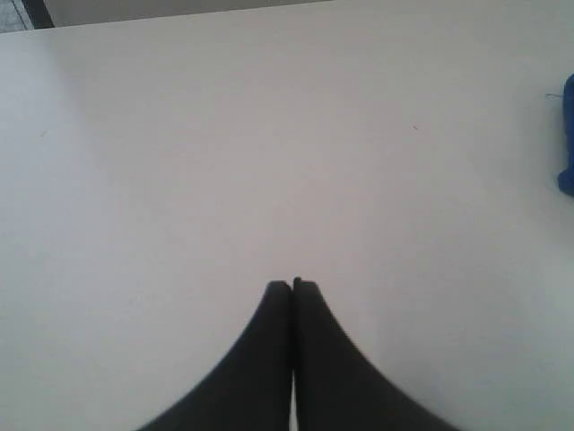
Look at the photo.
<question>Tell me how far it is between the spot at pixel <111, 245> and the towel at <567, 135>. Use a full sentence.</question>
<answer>The spot at pixel <111, 245> and the towel at <567, 135> are 36.0 cm apart.</answer>
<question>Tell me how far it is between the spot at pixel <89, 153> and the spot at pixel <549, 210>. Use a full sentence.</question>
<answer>The spot at pixel <89, 153> and the spot at pixel <549, 210> are 37.4 cm apart.</answer>
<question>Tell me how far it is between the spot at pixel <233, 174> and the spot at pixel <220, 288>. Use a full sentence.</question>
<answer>The spot at pixel <233, 174> and the spot at pixel <220, 288> are 11.7 cm apart.</answer>
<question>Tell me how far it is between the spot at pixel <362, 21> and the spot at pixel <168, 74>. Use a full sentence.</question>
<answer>The spot at pixel <362, 21> and the spot at pixel <168, 74> are 26.7 cm apart.</answer>
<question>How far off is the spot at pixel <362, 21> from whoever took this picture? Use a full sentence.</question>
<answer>In camera coordinates, the spot at pixel <362, 21> has a depth of 58.8 cm.</answer>
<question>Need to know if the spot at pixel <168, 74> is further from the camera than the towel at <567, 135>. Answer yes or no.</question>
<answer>Yes</answer>
